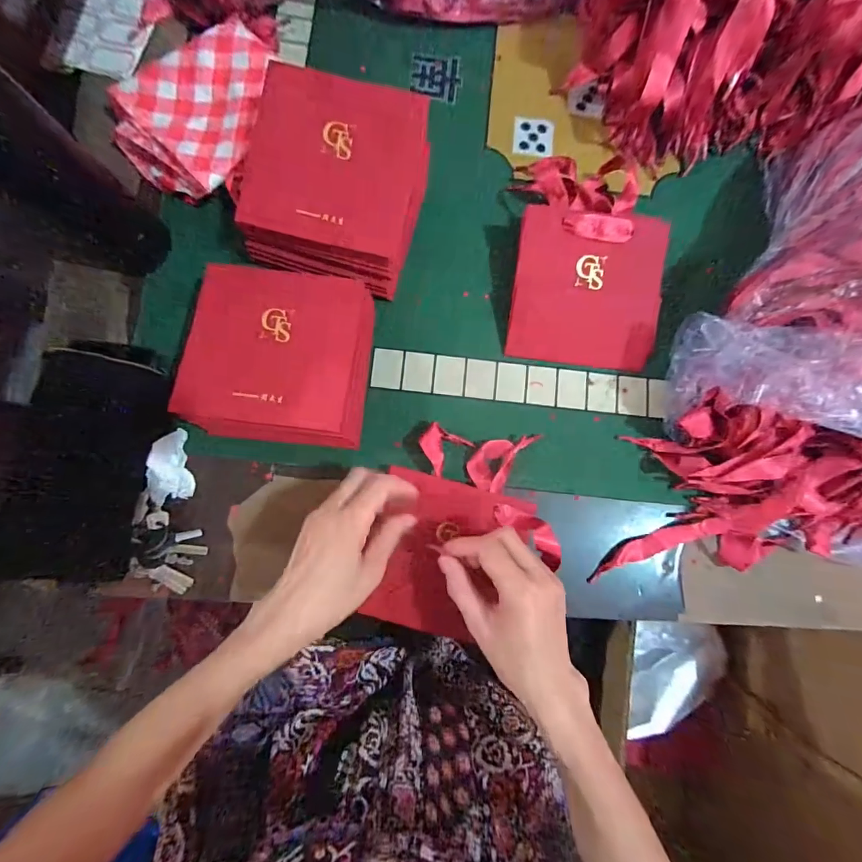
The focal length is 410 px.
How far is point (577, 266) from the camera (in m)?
0.380
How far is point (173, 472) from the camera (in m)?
0.370
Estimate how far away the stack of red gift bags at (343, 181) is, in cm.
38.4
